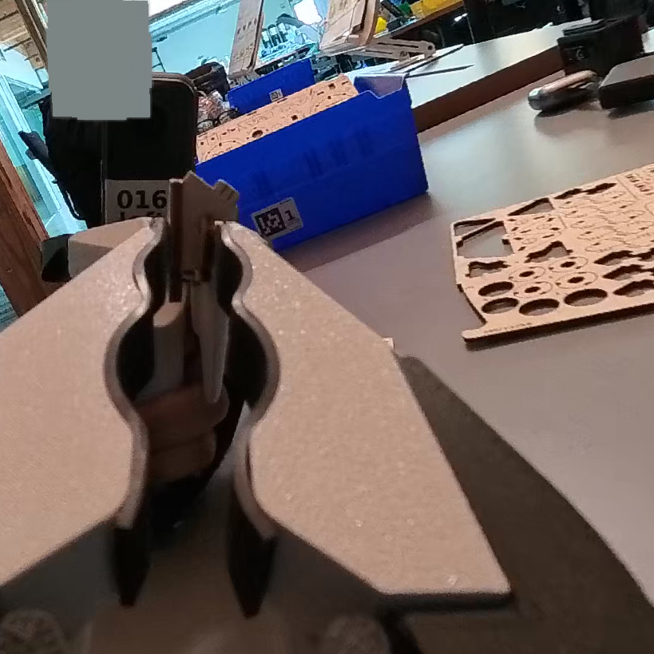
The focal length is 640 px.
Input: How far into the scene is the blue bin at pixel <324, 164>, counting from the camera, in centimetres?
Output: 55.6
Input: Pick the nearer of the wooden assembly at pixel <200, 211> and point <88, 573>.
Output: point <88, 573>
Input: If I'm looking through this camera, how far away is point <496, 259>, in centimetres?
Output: 40.0
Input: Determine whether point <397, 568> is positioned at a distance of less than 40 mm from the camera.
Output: No.
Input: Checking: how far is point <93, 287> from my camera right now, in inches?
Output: 4.0
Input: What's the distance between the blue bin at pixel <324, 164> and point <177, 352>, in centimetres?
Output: 36.8
